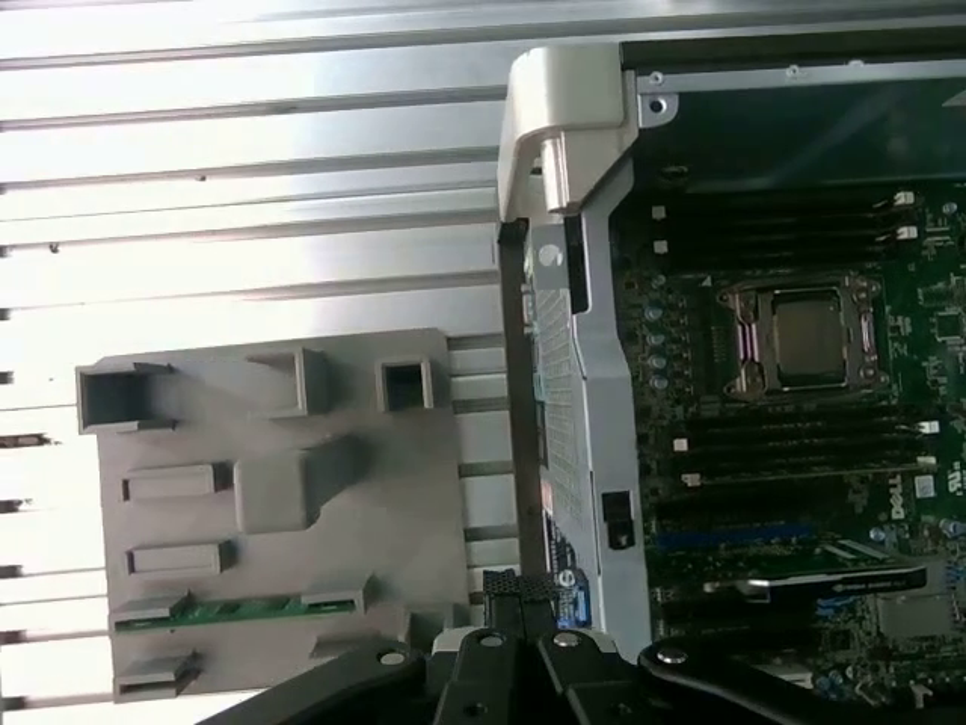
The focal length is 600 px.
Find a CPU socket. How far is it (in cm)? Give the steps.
Pixel: (803, 328)
Edges: (737, 342), (874, 331)
Size in the image = √((874 − 737)² + (342 − 331)²) = 137 px
Actual size ≈ 8.5 cm
Depth = focal length × actual size ÷ size in the image = 600 × 8.5 ÷ 137 = 37.2 cm
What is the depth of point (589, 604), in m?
0.223
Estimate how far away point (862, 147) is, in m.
0.308
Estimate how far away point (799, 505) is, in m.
0.357
